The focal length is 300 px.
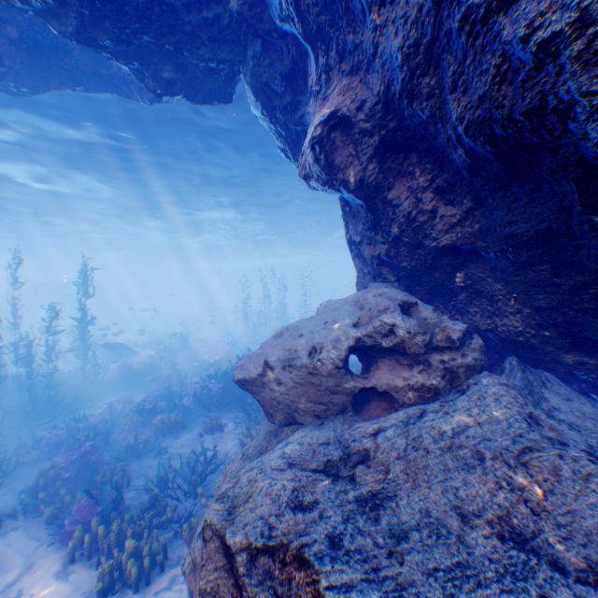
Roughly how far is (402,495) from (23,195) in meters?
26.6

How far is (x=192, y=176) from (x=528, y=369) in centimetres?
1835

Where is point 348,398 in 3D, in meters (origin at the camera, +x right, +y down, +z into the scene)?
(0.78, 1.55, 4.67)

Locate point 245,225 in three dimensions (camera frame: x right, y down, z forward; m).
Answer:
(-5.46, -7.45, 30.36)

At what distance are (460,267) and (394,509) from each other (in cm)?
319

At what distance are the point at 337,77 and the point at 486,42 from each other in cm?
263

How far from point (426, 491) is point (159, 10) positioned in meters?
7.45

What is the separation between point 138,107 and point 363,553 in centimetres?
1435

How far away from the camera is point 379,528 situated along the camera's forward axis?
8.79 ft

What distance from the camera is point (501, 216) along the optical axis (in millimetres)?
3205

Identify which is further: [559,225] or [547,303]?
[547,303]

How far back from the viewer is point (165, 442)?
11.3 metres

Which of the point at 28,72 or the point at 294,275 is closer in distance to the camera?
the point at 28,72

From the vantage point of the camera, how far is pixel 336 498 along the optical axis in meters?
3.05

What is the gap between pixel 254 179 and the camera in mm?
18625

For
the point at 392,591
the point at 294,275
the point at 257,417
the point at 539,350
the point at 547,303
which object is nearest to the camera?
the point at 392,591

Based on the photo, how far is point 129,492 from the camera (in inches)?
341

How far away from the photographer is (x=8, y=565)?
6.38 metres

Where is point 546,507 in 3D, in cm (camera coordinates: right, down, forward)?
(217, 184, 263)

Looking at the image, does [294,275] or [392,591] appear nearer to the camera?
[392,591]

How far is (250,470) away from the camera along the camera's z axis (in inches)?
147

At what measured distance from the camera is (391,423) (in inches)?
155

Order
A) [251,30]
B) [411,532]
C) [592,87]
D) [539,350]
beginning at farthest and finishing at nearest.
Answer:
[251,30] > [539,350] > [411,532] > [592,87]
